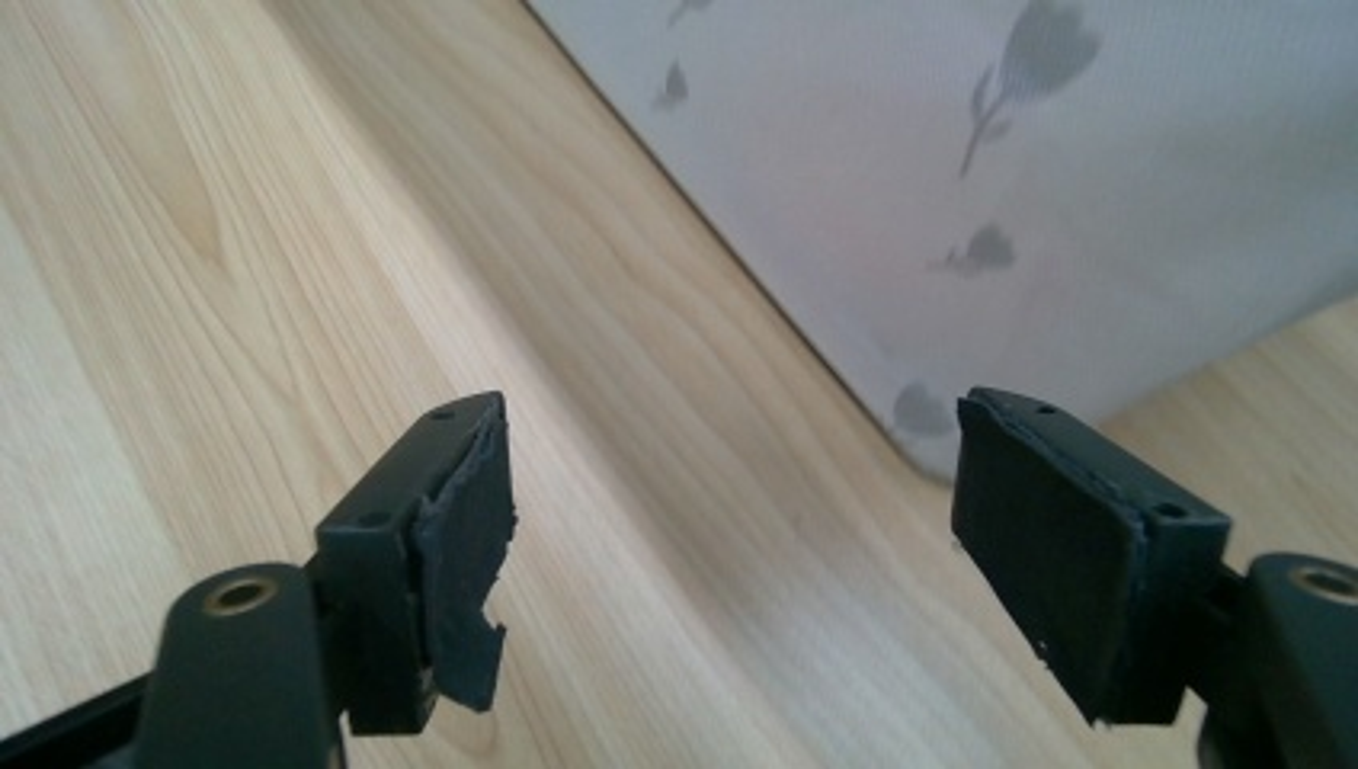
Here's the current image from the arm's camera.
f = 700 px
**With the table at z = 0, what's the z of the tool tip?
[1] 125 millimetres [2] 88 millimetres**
[2] 88 millimetres

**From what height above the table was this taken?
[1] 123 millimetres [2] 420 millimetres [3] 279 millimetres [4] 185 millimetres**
[4] 185 millimetres

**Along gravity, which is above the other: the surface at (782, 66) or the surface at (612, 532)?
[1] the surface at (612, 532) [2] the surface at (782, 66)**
[2] the surface at (782, 66)

